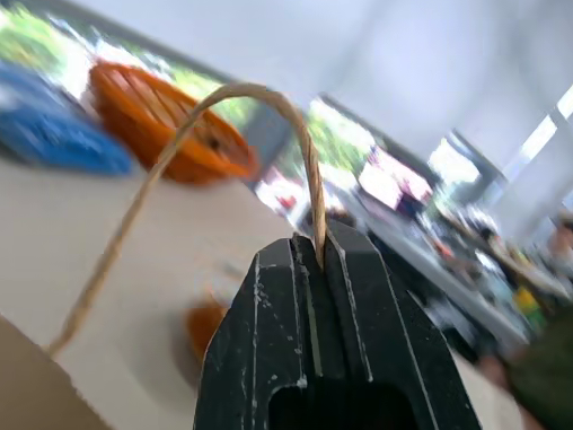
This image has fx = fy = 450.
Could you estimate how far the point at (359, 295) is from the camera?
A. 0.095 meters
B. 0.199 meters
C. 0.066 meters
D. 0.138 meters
C
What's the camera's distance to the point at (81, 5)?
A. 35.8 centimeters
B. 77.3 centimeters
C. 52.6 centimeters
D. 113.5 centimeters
B
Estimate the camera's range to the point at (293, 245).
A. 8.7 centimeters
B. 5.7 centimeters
A
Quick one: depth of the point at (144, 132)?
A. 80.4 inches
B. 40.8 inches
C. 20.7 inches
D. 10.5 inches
C
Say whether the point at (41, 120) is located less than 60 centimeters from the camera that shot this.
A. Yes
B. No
A
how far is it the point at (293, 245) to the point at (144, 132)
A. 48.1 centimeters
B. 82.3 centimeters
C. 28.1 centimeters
A
